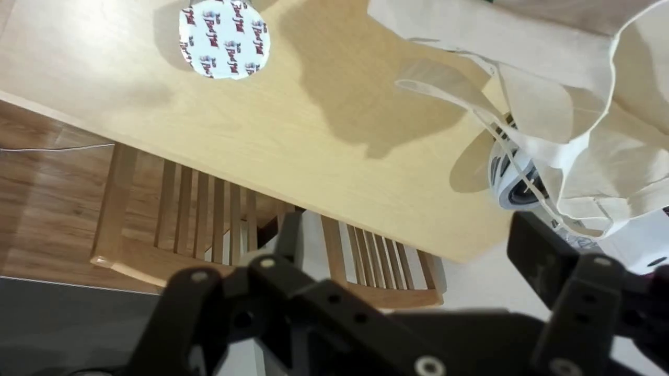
Q: Estimate how far from the lens the spot at pixel <426, 144> is. Roughly is fine.
A: Roughly 727 mm.
Q: Camera-to-spot at pixel <103, 83> range? Roughly is fine.
A: Roughly 492 mm.
Q: What's the depth of the spot at pixel <194, 146> in this frame? Roughly is fine.
A: Roughly 601 mm.
Q: How far apart, point to point, are the spot at pixel <103, 83> and the spot at pixel <4, 360>? Roughly is fine.
A: Roughly 1679 mm.
Q: Checking: how far is the spot at pixel <323, 181> from my camera right now? Roughly is fine.
A: Roughly 738 mm.
Q: Which would the camera see as farther away: the spot at pixel <4, 360> or the spot at pixel <387, 295>?
A: The spot at pixel <4, 360>.
Q: Work out how far the spot at pixel <225, 218> is from the camera's viewpoint. Roughly is fine.
A: Roughly 978 mm.
